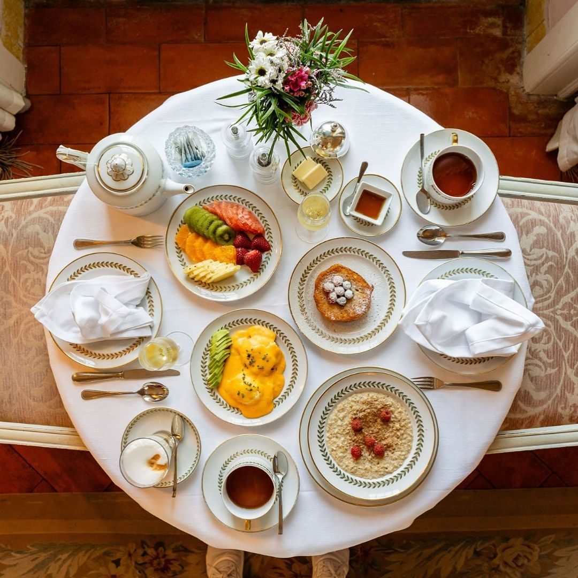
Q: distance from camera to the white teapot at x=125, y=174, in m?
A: 1.301m
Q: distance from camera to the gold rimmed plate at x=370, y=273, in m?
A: 1.403m
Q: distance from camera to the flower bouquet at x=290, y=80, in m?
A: 1.193m
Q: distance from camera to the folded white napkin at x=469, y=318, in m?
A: 1.359m
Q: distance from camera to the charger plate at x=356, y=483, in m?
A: 1.362m
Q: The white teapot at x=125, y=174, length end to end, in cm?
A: 24.1cm
